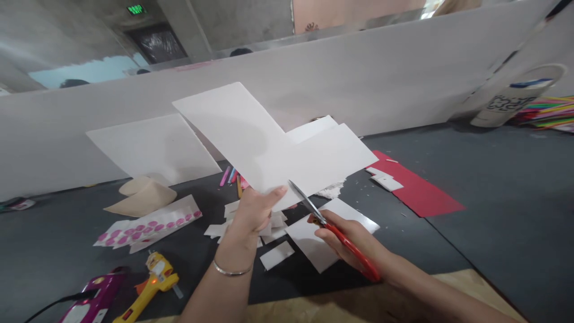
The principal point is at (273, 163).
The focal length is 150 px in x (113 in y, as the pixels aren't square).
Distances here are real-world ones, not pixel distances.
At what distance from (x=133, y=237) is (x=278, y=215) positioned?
1.101 ft

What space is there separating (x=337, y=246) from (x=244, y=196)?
16.4 cm

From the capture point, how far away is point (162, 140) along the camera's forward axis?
1.499ft

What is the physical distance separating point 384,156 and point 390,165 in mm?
56

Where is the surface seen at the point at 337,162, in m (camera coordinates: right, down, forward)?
(0.118, -0.002, 0.267)

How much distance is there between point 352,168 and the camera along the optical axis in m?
0.269

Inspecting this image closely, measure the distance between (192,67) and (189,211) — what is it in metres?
0.507

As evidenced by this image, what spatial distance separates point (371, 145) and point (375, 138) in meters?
0.062

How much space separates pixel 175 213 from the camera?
0.419 metres

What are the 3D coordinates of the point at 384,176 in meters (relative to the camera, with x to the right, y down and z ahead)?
(0.318, 0.050, 0.416)

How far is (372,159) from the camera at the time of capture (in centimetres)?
27.5

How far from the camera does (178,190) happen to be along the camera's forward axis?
52.2 cm

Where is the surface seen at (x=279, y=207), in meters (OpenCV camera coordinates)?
(0.011, 0.099, 0.246)

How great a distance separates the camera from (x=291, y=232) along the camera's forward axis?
0.335 meters

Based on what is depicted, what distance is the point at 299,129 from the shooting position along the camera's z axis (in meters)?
0.282

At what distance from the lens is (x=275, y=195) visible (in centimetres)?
23.3

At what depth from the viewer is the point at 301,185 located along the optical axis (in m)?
0.257
